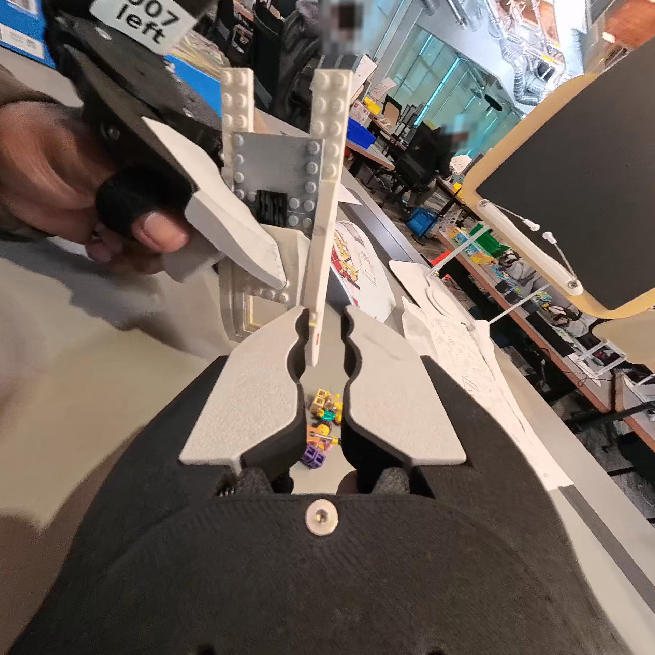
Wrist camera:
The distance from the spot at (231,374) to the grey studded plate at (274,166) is 0.103 metres.
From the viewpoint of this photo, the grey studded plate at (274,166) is 0.132 metres away.
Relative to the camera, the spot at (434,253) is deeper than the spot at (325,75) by 3.884 metres.
